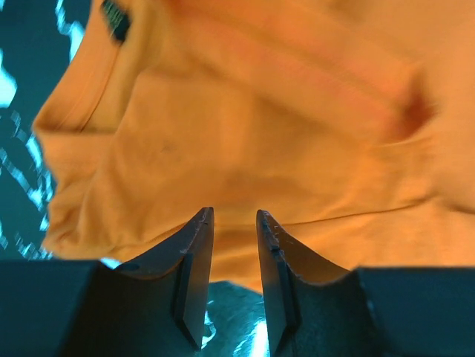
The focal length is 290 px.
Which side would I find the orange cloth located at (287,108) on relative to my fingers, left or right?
Right.
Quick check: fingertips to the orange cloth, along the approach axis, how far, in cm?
About 5.5 cm.
